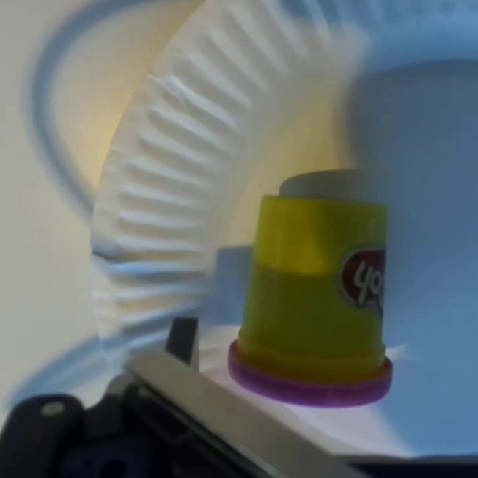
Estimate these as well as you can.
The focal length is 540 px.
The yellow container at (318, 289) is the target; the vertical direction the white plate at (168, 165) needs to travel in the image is down.
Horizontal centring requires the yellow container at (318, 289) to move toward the left.
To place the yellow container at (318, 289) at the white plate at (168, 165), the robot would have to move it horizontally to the left in the image.
